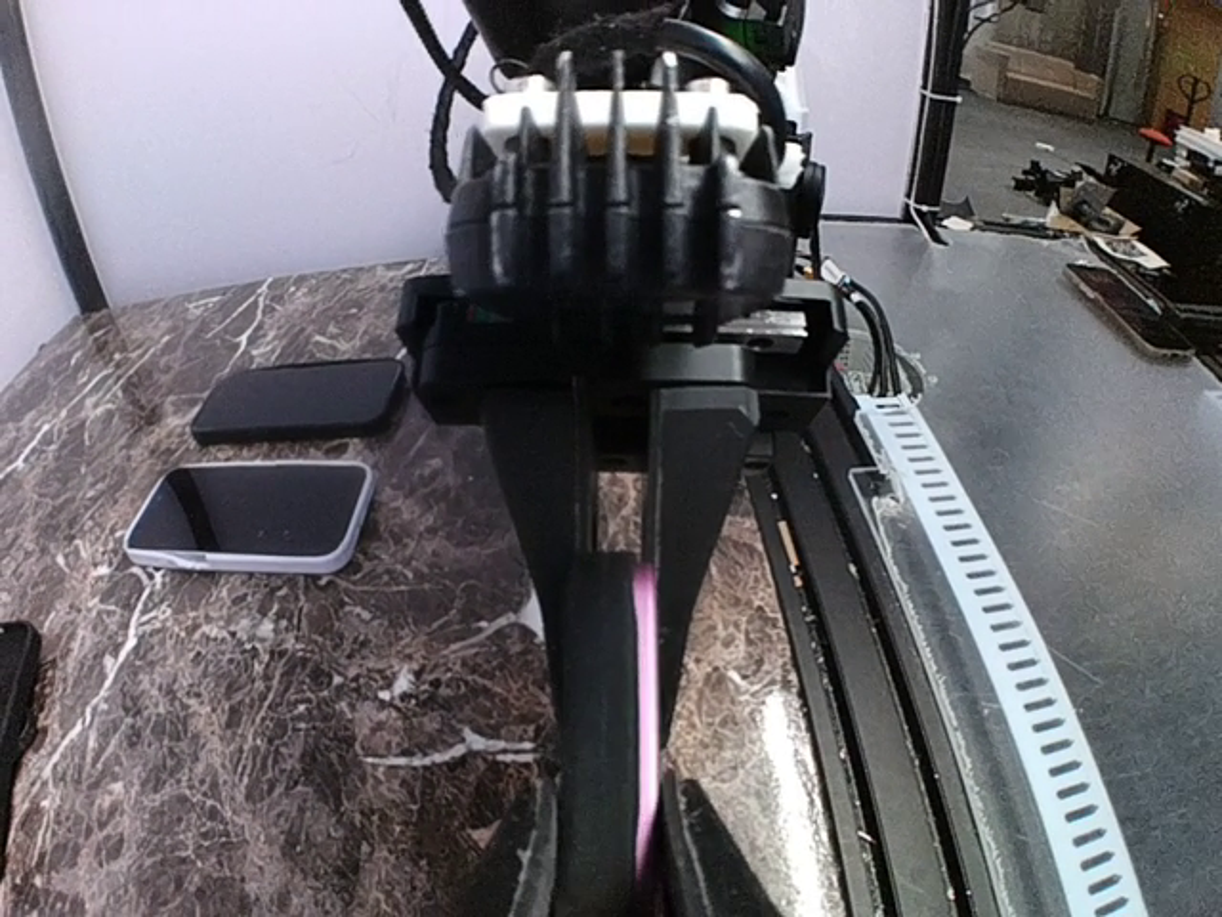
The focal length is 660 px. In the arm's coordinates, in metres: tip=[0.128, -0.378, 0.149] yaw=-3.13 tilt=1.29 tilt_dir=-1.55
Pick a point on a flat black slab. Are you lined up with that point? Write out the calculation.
Flat black slab: pixel (298, 400)
Where the gripper would land, going straight down: (611, 808)
Offset right in the image: about -0.209 m
Offset up in the image: about 0.303 m
Image right, in the arm's axes = (cos(yaw), sin(yaw)) = (cos(-3.13), sin(-3.13)) = (-1.000, -0.012)
Image up, in the arm's axes = (-sin(yaw), cos(yaw)) = (0.012, -1.000)
Move = offset right * image right + offset up * image up = -0.209 * (-1.000, -0.012) + 0.303 * (0.012, -1.000) = (0.213, -0.300) m
Goal = tip + move = (0.128, -0.378) + (0.213, -0.300) = (0.341, -0.678) m
Distance to move = sqrt(0.213^2 + (-0.300)^2) = 0.368 m
Lined up (within 0.02 m)? 0.368 >= 0.02, so no
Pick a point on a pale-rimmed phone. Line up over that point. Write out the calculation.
Pale-rimmed phone: pixel (254, 518)
Where the gripper would land, going straight down: (611, 808)
Offset right in the image: about -0.196 m
Offset up in the image: about 0.192 m
Image right, in the arm's axes = (cos(yaw), sin(yaw)) = (cos(-3.13), sin(-3.13)) = (-1.000, -0.012)
Image up, in the arm's axes = (-sin(yaw), cos(yaw)) = (0.012, -1.000)
Move = offset right * image right + offset up * image up = -0.196 * (-1.000, -0.012) + 0.192 * (0.012, -1.000) = (0.198, -0.190) m
Goal = tip + move = (0.128, -0.378) + (0.198, -0.190) = (0.326, -0.568) m
Distance to move = sqrt(0.198^2 + (-0.190)^2) = 0.274 m
Already lined up (within 0.02 m)? 0.274 >= 0.02, so no
